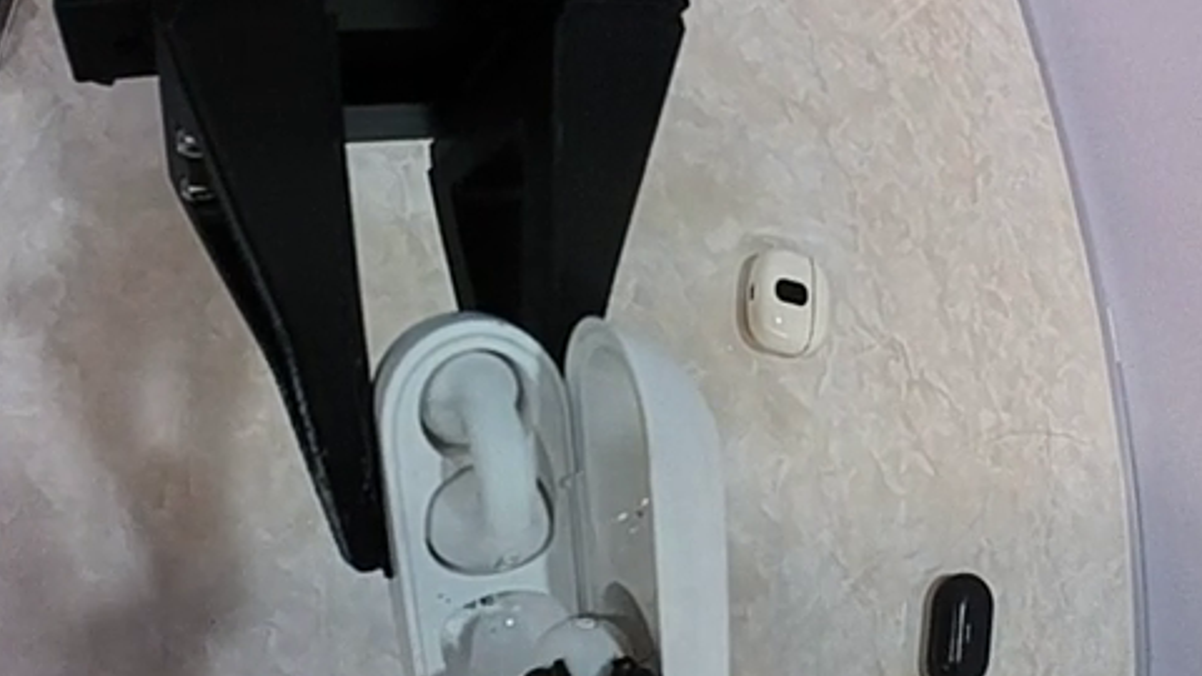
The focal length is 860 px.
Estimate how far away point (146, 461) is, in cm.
30.5
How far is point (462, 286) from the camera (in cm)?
14.9
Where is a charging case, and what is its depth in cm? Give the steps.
Pixel: (627, 579)
Endpoints: (394, 546), (724, 535)
Apparent size = sqrt((724 - 394)**2 + (546 - 535)**2) = 330 px
True size ~ 4.0 cm
Distance from the camera = focal length * true size / apparent size = 860 * 4.0 / 330 = 10.4 cm
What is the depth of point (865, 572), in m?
0.411
